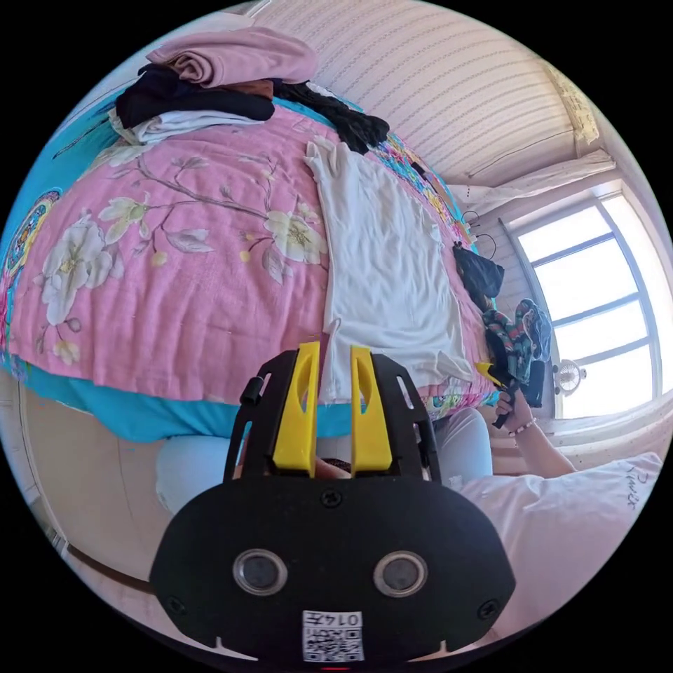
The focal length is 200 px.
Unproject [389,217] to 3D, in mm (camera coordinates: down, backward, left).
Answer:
(-296, -401, -116)

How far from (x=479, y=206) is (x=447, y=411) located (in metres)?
1.957

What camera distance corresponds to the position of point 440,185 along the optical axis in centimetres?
105.6

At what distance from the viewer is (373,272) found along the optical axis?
0.294 meters

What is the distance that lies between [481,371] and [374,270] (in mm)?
452

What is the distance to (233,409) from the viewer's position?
17.2cm

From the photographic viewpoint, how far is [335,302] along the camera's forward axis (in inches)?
9.32

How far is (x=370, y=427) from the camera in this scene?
0.071m

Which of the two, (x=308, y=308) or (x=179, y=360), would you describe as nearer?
(x=179, y=360)

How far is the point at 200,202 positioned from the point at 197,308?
0.414ft

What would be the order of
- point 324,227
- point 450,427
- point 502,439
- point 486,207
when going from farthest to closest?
point 486,207, point 502,439, point 450,427, point 324,227

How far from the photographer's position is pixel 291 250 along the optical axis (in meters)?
0.211

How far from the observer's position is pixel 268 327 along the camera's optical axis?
182 millimetres

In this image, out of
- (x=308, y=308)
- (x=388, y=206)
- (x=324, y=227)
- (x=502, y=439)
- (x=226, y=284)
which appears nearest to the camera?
(x=226, y=284)

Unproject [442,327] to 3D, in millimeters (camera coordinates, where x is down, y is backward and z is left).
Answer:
(-35, -399, -226)

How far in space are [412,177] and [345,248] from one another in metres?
0.797

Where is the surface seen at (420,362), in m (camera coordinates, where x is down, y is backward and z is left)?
(0.031, -0.320, -0.137)

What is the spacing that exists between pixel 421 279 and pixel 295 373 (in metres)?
0.393

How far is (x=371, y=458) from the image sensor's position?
6.1cm

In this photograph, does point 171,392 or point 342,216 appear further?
point 342,216

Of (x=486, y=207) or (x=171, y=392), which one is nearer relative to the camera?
(x=171, y=392)

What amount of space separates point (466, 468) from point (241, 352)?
1.615 ft

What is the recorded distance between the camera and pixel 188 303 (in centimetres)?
14.0
